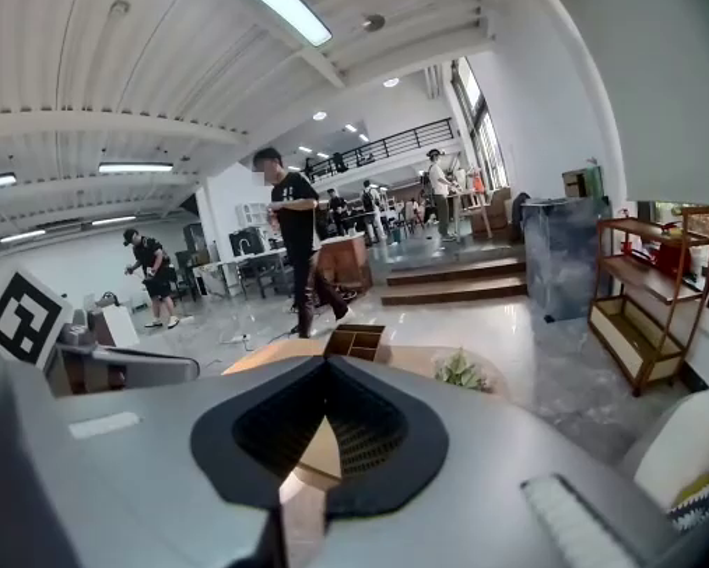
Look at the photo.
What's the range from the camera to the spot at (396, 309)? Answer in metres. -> 2.05 m
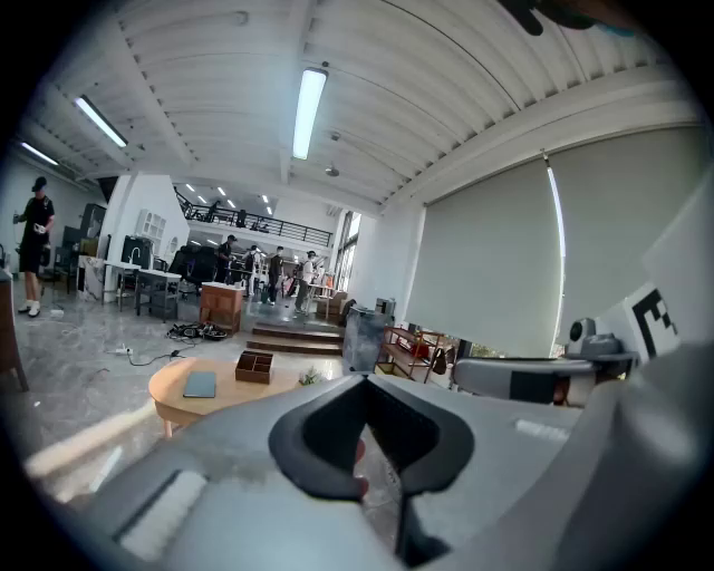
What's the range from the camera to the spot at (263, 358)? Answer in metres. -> 0.86 m
